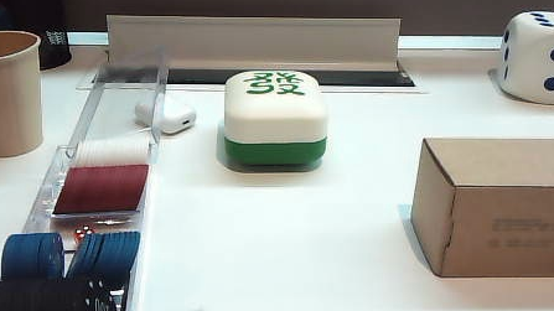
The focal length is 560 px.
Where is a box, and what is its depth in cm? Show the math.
Pixel: (528, 205)
Edge pixels: (525, 139), (525, 276)
Size in the image = 276 - 139 = 137 px
Real size ≈ 9.0 cm
Depth = focal length · real size / size in the image = 560 · 9.0 / 137 = 36.8 cm
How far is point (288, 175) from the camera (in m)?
0.467
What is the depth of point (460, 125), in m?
0.555
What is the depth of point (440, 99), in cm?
61.2
